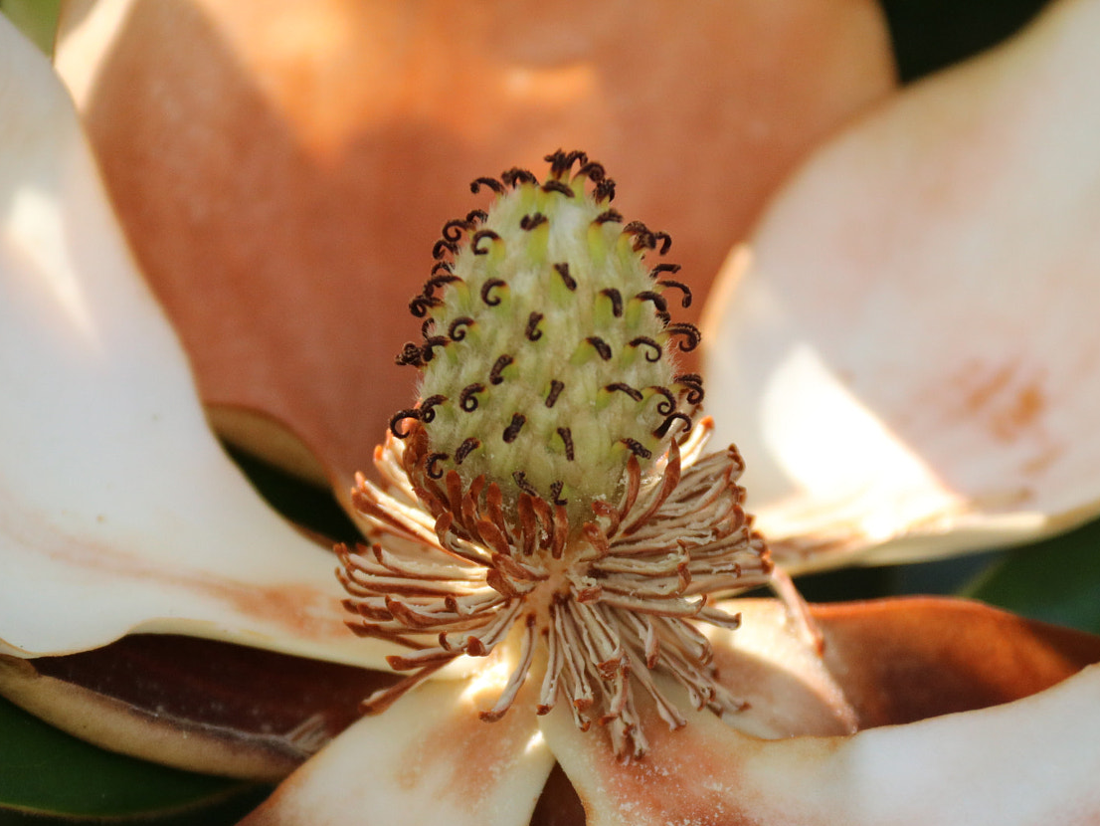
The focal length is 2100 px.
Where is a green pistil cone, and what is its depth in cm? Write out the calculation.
Location: (547, 342)
Endpoints: (544, 496), (557, 151)
Span in pixels = sqrt((557 - 544)**2 + (496 - 151)**2) = 345 px
True span ~ 3.0 cm
Distance from the camera = focal length * true span / span in pixels = 2100 * 3.0 / 345 = 18.3 cm
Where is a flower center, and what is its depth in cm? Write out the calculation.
Location: (555, 472)
Endpoints: (531, 175), (584, 725)
Span in pixels = sqrt((584 - 531)**2 + (725 - 175)**2) = 553 px
True span ~ 5.0 cm
Distance from the camera = focal length * true span / span in pixels = 2100 * 5.0 / 553 = 19.0 cm
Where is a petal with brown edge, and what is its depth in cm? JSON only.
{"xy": [188, 702], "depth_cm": 18.9}
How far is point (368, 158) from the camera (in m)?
0.229
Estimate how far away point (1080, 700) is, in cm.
17.7
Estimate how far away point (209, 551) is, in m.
0.199
